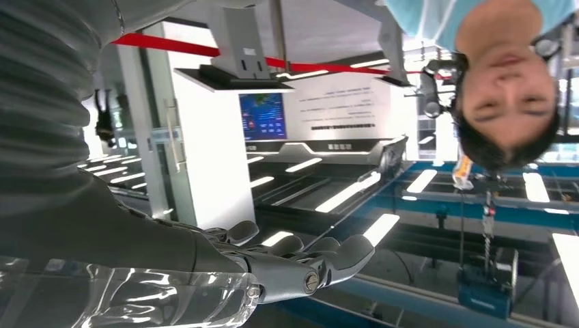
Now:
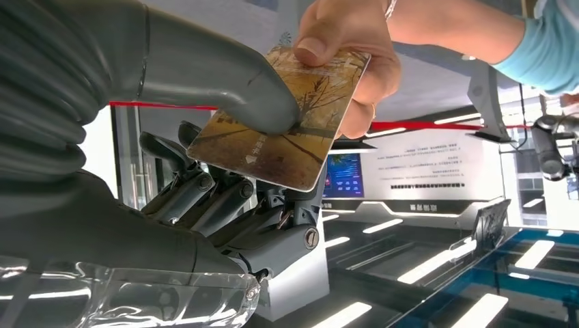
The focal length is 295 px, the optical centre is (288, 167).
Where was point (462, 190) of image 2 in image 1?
[372, 130]
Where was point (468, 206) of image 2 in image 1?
[376, 144]
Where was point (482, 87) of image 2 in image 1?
[389, 34]
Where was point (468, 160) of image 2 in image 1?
[378, 102]
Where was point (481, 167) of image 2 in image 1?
[388, 109]
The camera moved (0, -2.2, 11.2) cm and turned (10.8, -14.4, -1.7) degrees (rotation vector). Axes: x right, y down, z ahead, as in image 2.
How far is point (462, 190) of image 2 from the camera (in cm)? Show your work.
Match in image 1: (372, 130)
Lens distortion: small
With the camera's turn undone = (372, 130) rotated by (-10.8, 14.4, 1.7) degrees = (460, 189)
Parallax in x = 460 − 462 = -2 px, too small to triangulate
Depth ≈ 564.5 cm
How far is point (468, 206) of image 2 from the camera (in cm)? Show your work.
Match in image 1: (376, 144)
Lens distortion: small
With the camera's turn undone = (376, 144) rotated by (-10.8, 14.4, 1.7) degrees = (466, 205)
Parallax in x = 466 − 468 = -2 px, too small to triangulate
Depth ≈ 558.5 cm
